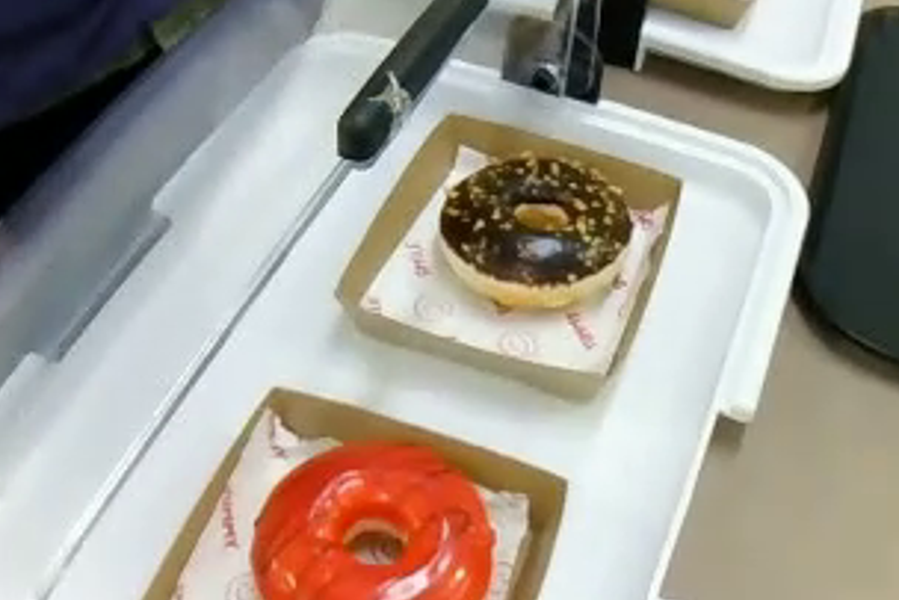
- How far apart are the shallow brown cardboard tray near 649,187 and the chocolate donut near 536,232 in real space, point to point?
1: 8.4 centimeters 2: 14.2 centimeters
- 1
- i wonder if the chocolate donut near 536,232 is wider than 4 centimeters
1: No 2: Yes
- 2
